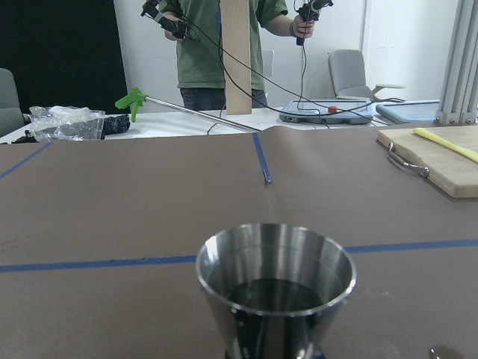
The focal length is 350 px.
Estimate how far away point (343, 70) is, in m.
2.313
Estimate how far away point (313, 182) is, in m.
0.468
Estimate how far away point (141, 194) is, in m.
0.456
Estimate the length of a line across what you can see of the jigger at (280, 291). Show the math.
Real size ≈ 7.8 cm
Edge pixels: (204, 291), (351, 291)
Apparent size = 351 - 204 = 147 px
